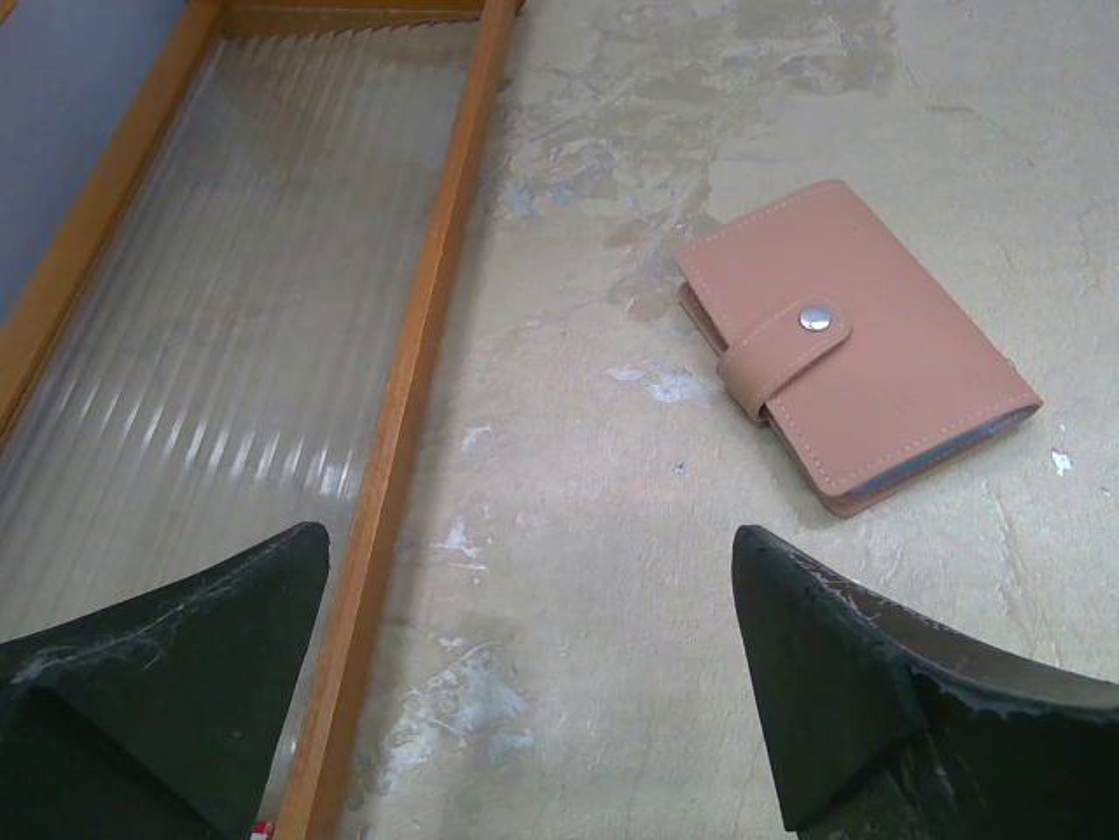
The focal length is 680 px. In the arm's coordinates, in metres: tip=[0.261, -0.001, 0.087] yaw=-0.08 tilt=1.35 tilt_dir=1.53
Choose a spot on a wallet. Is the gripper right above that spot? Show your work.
Wallet: at (845, 349)
Spot straight below the gripper: (579, 621)
Gap right in the image ≈ 0.089 m
Gap up in the image ≈ 0.076 m
Image right, in the arm's axes = (cos(yaw), sin(yaw)) = (cos(-0.08), sin(-0.08)) = (0.997, -0.080)
Image up, in the arm's axes = (-sin(yaw), cos(yaw)) = (0.080, 0.997)
Move = gap right × image right + gap up × image up = 0.089 × (0.997, -0.080) + 0.076 × (0.080, 0.997) = (0.095, 0.069) m
New position = tip + move = (0.261, -0.001) + (0.095, 0.069) = (0.356, 0.068) m
Distance to move = √(0.095² + 0.069²) = 0.117 m
Lined up (within 0.02 m)? 0.117 ≥ 0.02, so no
